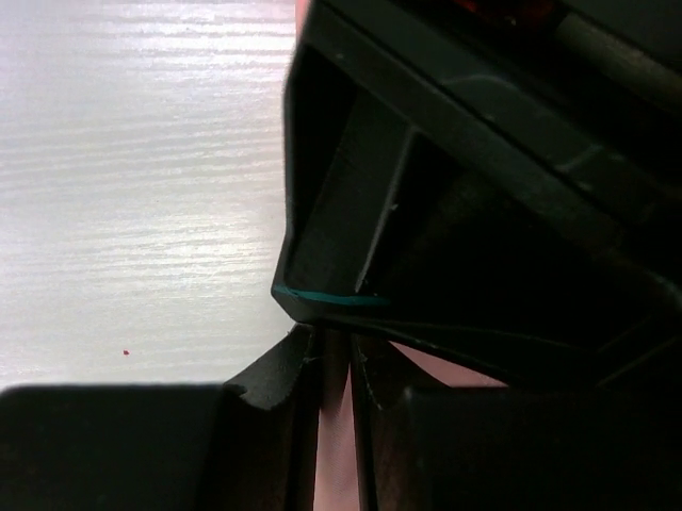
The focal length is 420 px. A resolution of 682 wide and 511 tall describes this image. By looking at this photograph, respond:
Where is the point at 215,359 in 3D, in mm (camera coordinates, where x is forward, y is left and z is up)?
(156, 46, -39)

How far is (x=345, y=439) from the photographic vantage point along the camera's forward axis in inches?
5.83

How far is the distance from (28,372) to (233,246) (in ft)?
0.307

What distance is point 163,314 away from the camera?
15.2cm

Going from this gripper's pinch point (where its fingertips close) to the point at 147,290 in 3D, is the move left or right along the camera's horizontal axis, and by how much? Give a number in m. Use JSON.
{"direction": "left", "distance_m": 0.067}

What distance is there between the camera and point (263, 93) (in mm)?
136

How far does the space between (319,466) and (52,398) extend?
137 millimetres

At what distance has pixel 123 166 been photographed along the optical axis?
140mm

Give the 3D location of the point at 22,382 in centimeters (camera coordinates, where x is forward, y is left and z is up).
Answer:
(15.6, 12.0, -4.8)

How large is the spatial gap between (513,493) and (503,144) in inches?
1.35

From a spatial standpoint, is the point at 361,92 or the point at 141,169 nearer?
the point at 361,92

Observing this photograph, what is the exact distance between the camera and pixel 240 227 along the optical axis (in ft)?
0.478

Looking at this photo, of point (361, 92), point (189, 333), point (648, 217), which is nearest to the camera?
point (648, 217)

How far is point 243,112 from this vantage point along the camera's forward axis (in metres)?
0.138

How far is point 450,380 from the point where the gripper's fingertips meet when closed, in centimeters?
5.2

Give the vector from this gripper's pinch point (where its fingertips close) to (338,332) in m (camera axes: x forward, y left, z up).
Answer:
(-0.025, -0.002, -0.002)

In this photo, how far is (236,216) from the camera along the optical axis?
0.475 feet

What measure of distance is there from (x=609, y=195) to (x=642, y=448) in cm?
2.3

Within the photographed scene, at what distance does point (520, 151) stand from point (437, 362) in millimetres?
123

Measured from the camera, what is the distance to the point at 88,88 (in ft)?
0.443

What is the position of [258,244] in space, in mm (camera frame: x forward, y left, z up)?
(147, 28, 4)

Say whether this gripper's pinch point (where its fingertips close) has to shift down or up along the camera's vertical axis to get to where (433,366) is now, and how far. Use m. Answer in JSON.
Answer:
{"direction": "down", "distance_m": 0.021}

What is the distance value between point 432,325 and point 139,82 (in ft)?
0.400

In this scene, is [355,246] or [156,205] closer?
[355,246]

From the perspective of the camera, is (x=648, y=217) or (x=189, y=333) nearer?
(x=648, y=217)

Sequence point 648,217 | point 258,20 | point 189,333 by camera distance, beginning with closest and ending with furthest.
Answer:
1. point 648,217
2. point 258,20
3. point 189,333

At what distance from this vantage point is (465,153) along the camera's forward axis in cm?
4.9
